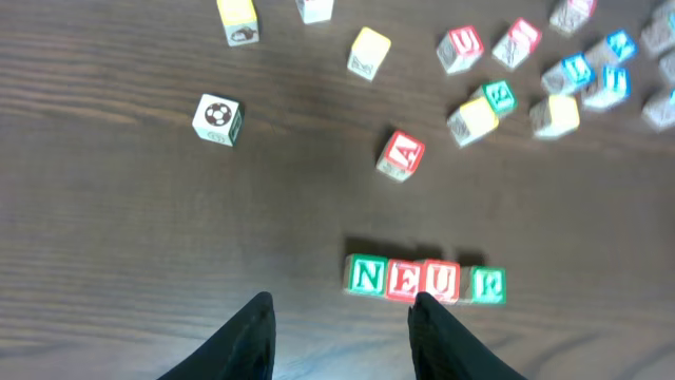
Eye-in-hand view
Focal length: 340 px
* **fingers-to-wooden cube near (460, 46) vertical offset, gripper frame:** Up by 0.051m
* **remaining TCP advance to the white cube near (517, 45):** 0.306m
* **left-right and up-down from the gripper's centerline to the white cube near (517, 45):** Right by 0.181m, up by 0.052m
